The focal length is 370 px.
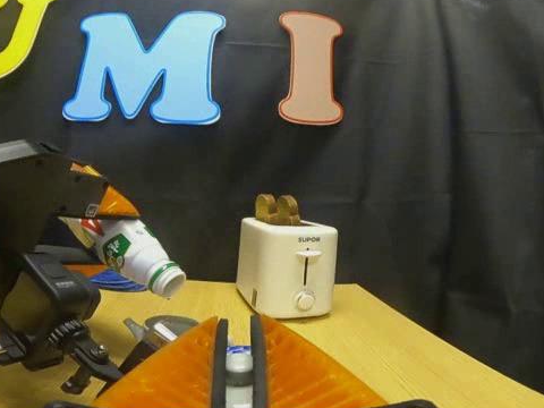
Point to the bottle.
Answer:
(141, 260)

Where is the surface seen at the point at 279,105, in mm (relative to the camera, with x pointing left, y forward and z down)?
(-19, 775, -245)

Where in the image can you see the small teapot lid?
[237, 375]

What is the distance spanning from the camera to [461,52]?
675mm

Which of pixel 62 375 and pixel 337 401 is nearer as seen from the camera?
pixel 337 401

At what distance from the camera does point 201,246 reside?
777 millimetres

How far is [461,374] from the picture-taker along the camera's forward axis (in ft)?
1.071

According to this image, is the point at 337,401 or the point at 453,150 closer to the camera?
the point at 337,401

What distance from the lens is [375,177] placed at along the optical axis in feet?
2.644

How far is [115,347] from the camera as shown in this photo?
1.268 feet

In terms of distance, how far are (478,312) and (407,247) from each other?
0.238 metres

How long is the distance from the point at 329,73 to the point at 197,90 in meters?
0.310

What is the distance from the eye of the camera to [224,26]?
745 mm

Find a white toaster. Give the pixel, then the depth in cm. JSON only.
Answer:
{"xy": [289, 269], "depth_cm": 53.9}

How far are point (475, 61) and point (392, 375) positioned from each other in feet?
2.310

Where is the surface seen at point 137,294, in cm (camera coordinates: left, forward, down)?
(24.4, 62.4, 19.7)

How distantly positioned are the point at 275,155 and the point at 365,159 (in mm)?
210

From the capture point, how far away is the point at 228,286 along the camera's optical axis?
752 millimetres

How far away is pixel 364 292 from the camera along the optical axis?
71.0 cm

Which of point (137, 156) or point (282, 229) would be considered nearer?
point (282, 229)
